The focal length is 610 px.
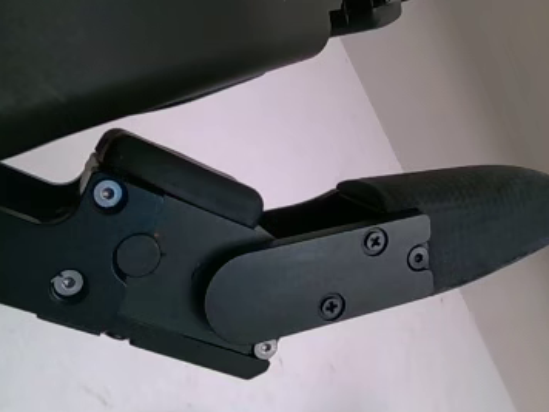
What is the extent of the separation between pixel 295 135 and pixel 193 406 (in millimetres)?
207

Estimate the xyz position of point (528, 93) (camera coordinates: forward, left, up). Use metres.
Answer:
(0.499, -0.212, 0.094)

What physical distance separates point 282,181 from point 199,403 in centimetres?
15.9

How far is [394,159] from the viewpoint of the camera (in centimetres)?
53.3

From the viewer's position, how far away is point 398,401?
0.398m

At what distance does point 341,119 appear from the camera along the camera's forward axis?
47.6 centimetres

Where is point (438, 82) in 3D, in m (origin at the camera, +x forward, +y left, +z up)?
(0.532, -0.146, 0.110)

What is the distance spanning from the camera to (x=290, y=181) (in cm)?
38.3

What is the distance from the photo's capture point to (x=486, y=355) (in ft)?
1.860

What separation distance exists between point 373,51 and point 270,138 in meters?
0.214

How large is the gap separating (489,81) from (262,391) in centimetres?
34.8

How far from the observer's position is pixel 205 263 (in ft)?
0.278

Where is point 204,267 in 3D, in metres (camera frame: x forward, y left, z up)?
(0.085, 0.010, -0.009)

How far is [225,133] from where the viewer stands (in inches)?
13.45

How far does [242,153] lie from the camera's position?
0.350 meters

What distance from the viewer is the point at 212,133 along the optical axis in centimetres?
33.0
